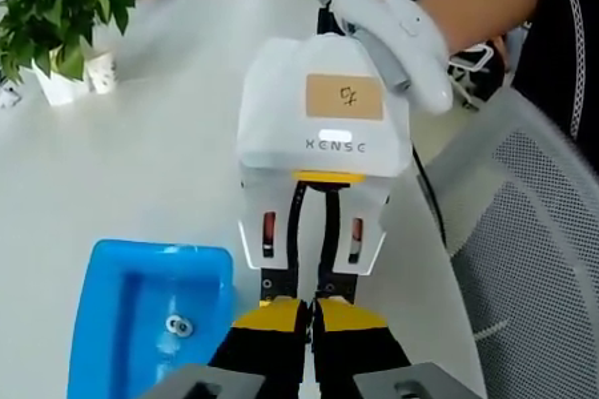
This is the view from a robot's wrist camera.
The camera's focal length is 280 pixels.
Q: The blue container or the tan label, farther from camera?
A: The blue container
Q: what length is the tan label
(in centimeters)
A: Approx. 2.5 cm
